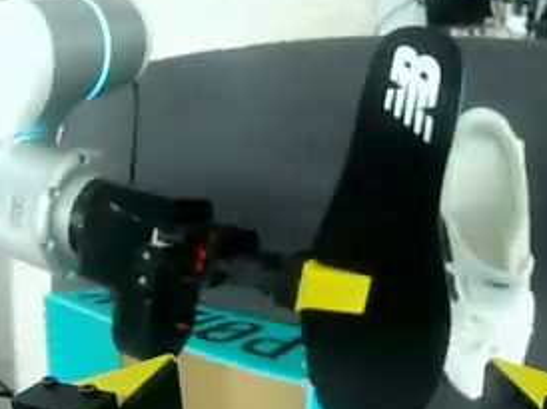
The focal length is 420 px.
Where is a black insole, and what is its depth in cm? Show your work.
Pixel: (376, 364)
Edge pixels: (321, 230), (440, 237)
Size in the image = sqrt((440 - 321)**2 + (237 - 230)**2) = 119 px
Real size ~ 6.7 cm
Distance from the camera = focal length * real size / size in the image = 420 * 6.7 / 119 = 23.6 cm
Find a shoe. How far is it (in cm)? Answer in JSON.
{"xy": [486, 176], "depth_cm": 37.2}
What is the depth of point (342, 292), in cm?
22.6
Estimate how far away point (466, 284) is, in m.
0.345
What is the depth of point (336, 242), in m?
0.238
